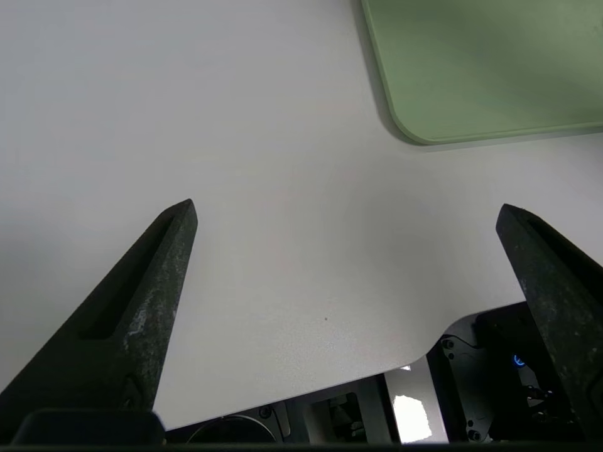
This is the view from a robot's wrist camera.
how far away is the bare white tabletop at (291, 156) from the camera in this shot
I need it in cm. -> 31.9 centimeters or so.
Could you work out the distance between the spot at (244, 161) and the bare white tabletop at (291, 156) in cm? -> About 3.7 centimeters apart.
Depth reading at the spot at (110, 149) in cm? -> Estimated at 29.4 centimeters.
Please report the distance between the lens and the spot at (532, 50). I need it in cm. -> Maybe 39.6 centimeters.
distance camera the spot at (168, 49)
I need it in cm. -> Around 32.2 centimeters.
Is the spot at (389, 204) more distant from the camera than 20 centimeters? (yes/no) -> Yes.
